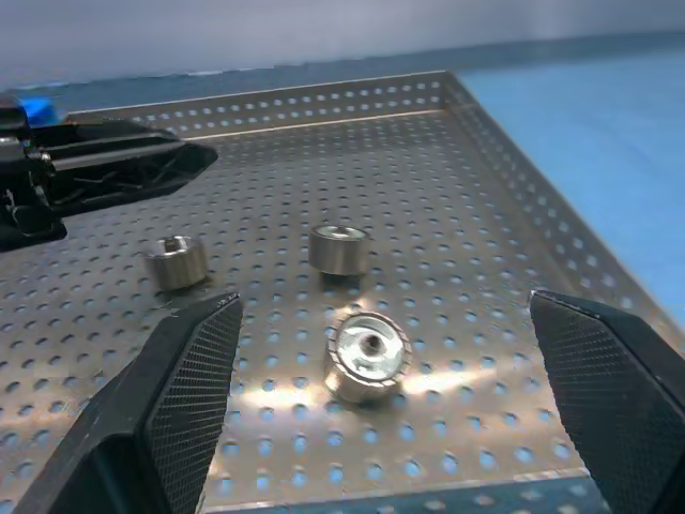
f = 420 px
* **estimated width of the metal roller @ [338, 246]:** 34mm
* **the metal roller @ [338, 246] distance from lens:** 238mm
